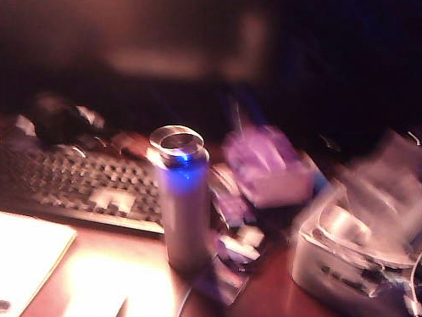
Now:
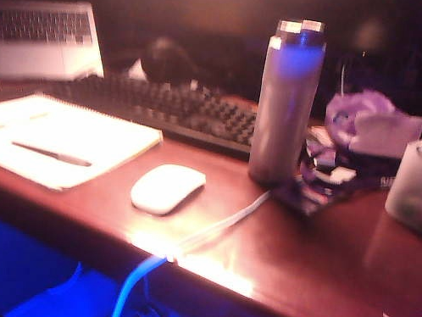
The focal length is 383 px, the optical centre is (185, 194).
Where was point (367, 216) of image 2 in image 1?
[277, 291]
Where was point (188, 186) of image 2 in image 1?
[112, 308]
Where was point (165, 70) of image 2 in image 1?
[60, 132]
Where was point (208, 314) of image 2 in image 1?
out of view
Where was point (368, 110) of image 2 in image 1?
[262, 168]
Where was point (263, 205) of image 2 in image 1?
[186, 306]
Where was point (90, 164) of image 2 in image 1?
[8, 304]
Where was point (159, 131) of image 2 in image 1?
[71, 224]
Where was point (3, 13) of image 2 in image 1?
out of view
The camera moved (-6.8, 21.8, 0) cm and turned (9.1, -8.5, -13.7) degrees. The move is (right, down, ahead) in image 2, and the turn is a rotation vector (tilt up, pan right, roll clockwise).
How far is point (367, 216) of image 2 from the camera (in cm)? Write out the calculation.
In image 1: (277, 291)
Lens distortion: small
With the camera's turn undone = (277, 291) rotated by (-9.1, 8.5, 13.7) degrees = (310, 394)
Disparity in y = 394 - 216 = 178 px
Pixels from centre = 394 - 194 = 200 px
Depth = (focal length * move down - pixels from centre * move ahead) / disparity = (383 * 21.8 - 200 * 0) / 178 = (8349.4 - 0) / 178 = 8349.4 / 178 = 46.9 cm
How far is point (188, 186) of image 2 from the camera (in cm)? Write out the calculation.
In image 1: (112, 308)
Lens distortion: small
With the camera's turn undone = (112, 308) rotated by (-9.1, 8.5, 13.7) degrees = (134, 359)
Disparity in y = 359 - 186 = 173 px
Pixels from centre = 359 - 194 = 165 px
Depth = (focal length * move down - pixels from centre * move ahead) / disparity = (383 * 21.8 - 165 * 0) / 173 = (8349.4 - 0) / 173 = 8349.4 / 173 = 48.3 cm
